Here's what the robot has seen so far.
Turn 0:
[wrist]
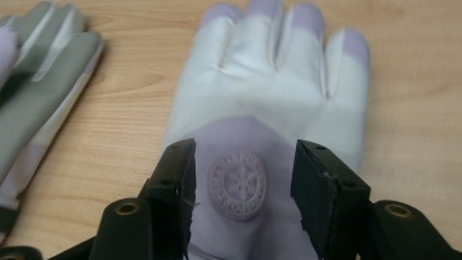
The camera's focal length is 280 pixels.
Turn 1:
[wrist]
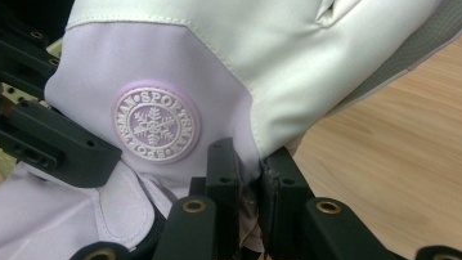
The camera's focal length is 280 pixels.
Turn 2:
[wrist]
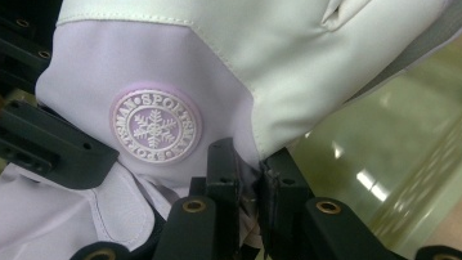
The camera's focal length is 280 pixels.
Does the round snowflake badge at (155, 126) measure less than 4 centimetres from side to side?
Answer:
yes
